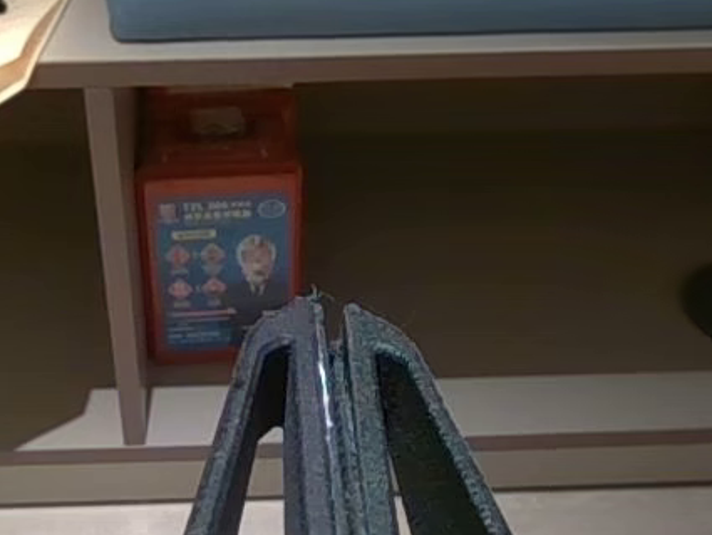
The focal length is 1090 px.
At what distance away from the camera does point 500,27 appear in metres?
0.76

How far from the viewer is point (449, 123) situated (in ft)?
4.36

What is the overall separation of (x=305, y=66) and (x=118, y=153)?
0.472 feet

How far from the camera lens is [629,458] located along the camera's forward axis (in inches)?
38.97

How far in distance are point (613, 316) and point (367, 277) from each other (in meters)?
0.24

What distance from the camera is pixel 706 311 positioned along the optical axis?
109.8 centimetres

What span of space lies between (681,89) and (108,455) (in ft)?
2.66

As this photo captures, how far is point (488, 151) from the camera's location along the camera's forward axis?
4.267 ft

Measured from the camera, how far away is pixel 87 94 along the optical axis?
73.0 centimetres

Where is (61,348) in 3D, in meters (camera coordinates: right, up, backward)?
(-0.280, -0.076, -0.999)

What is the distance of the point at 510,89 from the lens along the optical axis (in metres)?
1.31

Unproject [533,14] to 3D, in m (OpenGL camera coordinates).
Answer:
(0.113, 0.165, -0.759)

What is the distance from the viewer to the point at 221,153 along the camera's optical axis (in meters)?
0.94

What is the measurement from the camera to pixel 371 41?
74.8cm

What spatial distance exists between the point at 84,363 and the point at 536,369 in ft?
1.37

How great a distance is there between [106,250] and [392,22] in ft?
0.85

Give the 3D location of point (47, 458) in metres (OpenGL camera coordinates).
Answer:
(-0.269, -0.165, -0.908)
